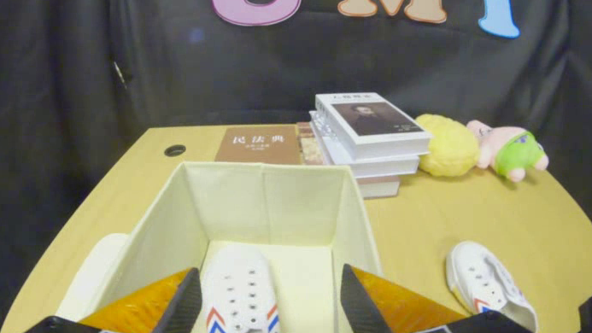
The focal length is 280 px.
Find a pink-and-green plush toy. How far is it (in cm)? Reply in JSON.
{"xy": [512, 153], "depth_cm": 44.7}
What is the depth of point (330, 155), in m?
0.487
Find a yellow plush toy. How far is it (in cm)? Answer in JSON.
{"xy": [448, 161], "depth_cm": 47.9}
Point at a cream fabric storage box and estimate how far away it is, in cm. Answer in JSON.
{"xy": [285, 208], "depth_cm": 33.1}
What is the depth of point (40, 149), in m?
0.628
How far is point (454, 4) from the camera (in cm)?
59.6
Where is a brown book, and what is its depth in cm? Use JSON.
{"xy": [254, 144], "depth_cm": 61.0}
